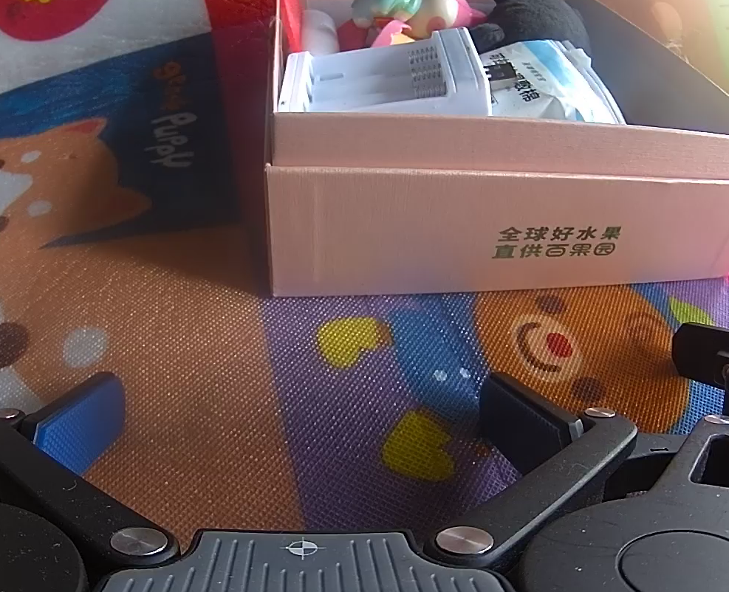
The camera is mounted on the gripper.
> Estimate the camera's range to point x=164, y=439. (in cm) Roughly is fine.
14 centimetres
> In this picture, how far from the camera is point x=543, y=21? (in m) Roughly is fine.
0.25 metres
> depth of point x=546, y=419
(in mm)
113 millimetres
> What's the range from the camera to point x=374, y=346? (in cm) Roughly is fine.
18 centimetres
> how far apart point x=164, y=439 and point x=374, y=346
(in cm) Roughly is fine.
7 centimetres
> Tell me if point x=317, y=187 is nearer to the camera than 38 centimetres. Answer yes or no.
yes
